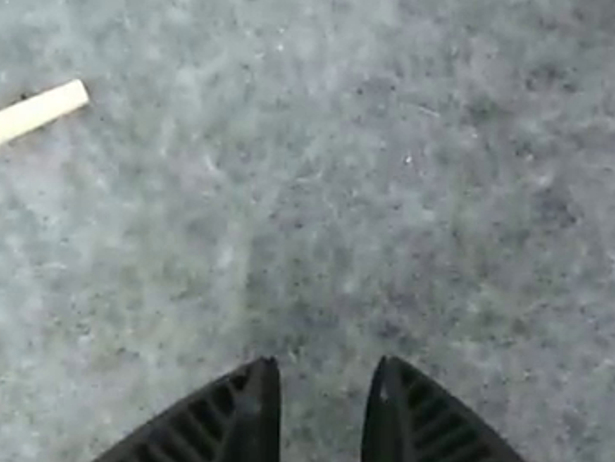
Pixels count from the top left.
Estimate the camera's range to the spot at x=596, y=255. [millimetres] 140 mm
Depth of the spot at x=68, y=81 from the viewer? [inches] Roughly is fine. 6 in
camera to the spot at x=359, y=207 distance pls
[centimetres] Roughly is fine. 14 cm
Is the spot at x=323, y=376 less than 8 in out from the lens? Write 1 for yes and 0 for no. 1
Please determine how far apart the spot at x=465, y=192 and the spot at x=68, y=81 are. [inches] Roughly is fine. 3 in
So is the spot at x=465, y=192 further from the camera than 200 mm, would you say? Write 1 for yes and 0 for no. 0
